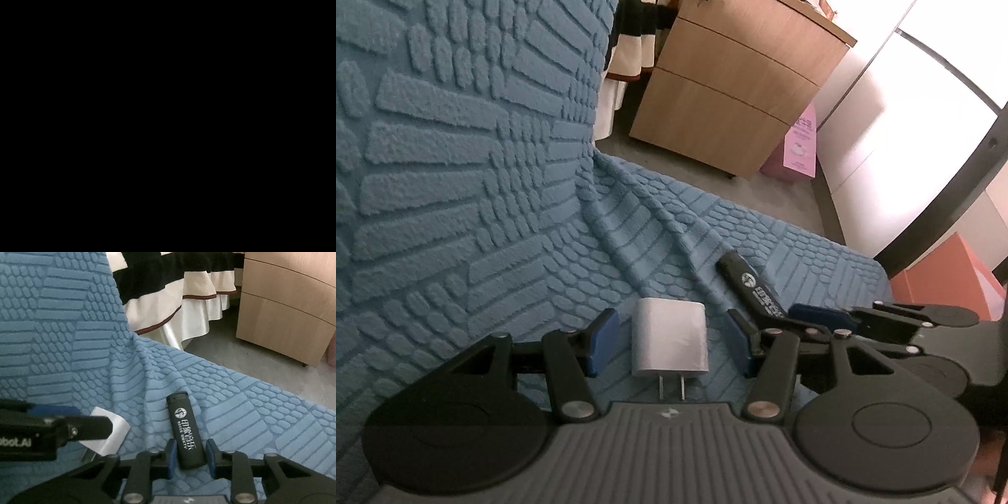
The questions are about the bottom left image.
Query: How wide is the black lighter seen at column 185, row 431 where the fingers would close on it?
A) 0.6 cm
B) 1.2 cm
C) 2.4 cm
D) 0.3 cm
Result: C
Query: I'd like the distance from the camera to the black lighter seen at column 185, row 431.
A) 17.9 cm
B) 26.4 cm
C) 57.5 cm
D) 39.0 cm
Result: A
Query: Please determine how far apart the black lighter seen at column 185, row 431 and the wooden drawer cabinet seen at column 296, row 313 are.
A) 40.5 cm
B) 68.3 cm
Result: B
